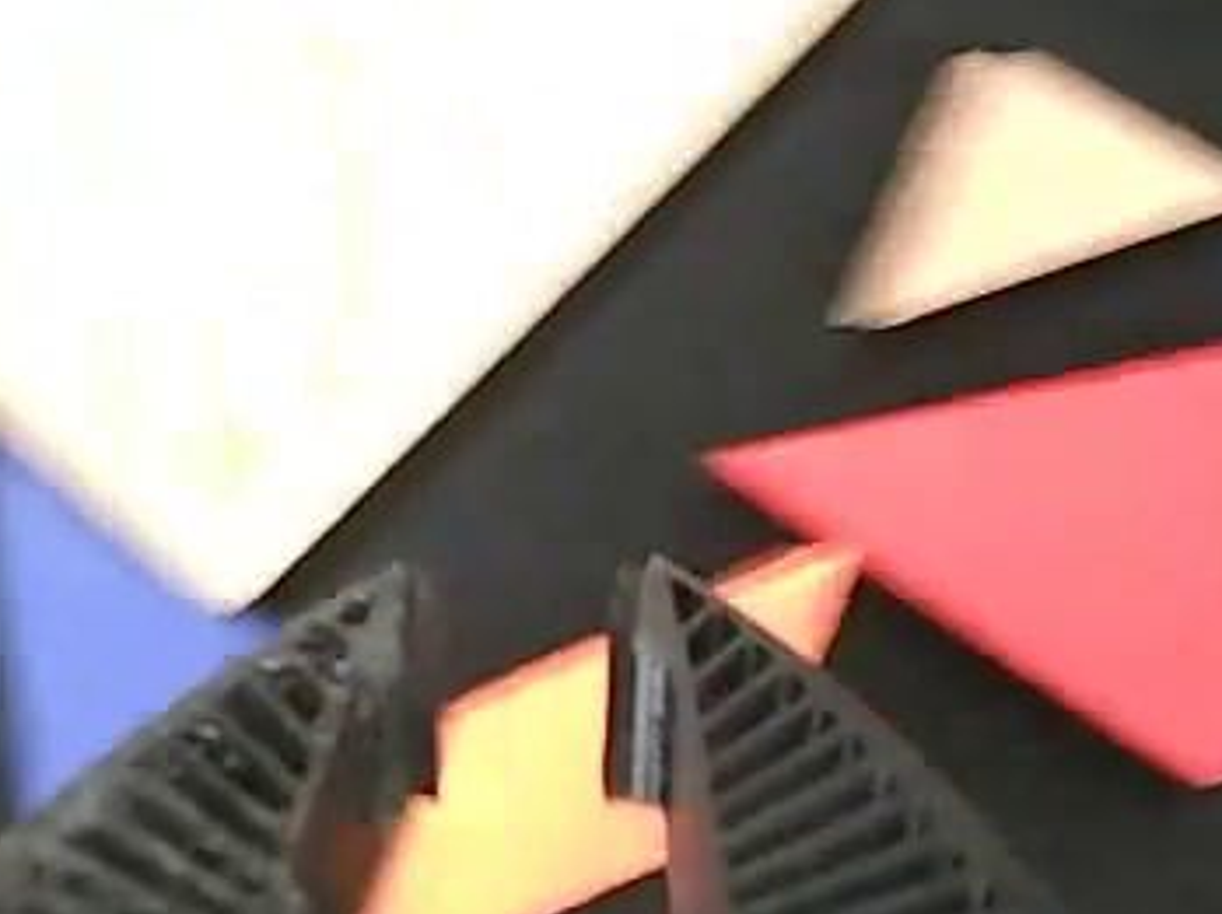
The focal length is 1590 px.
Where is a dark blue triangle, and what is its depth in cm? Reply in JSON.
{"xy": [75, 646], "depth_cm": 16.8}
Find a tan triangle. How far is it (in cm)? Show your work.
Pixel: (1034, 180)
Endpoints: (987, 53), (1060, 269)
Size in pixels = sqrt((1060 - 987)**2 + (269 - 53)**2) = 228 px
Real size ~ 2.6 cm
Distance from the camera = focal length * real size / size in pixels = 1590 * 2.6 / 228 = 18.1 cm
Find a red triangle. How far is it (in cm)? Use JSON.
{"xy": [1174, 509], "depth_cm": 18.1}
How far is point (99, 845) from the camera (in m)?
0.096
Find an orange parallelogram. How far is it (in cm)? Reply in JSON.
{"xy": [561, 817], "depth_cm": 17.2}
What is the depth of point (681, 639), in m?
0.119
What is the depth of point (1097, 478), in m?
0.180
